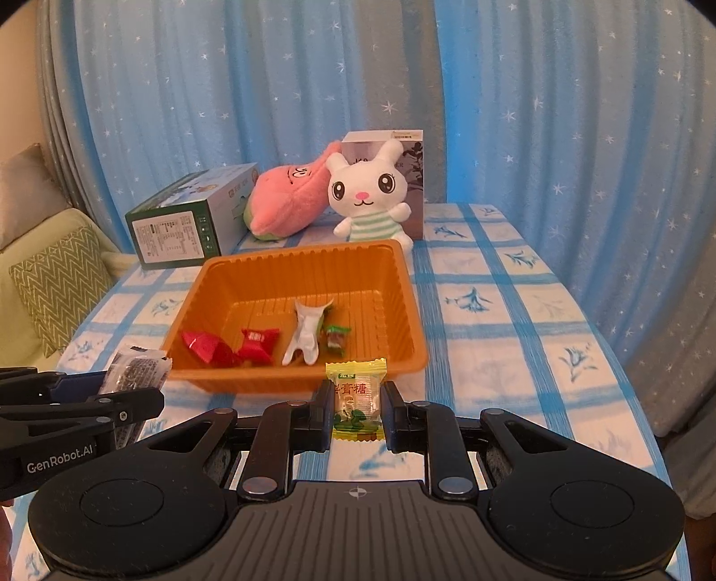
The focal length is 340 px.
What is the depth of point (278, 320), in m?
0.428
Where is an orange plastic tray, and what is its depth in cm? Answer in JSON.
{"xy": [242, 291], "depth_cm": 45.5}
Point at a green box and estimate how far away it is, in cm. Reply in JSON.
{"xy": [190, 222], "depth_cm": 52.0}
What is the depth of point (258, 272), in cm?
44.3
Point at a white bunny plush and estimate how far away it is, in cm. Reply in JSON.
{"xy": [366, 192], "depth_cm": 46.5}
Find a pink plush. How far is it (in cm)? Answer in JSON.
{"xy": [287, 198], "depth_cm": 55.7}
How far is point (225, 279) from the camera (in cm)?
44.5
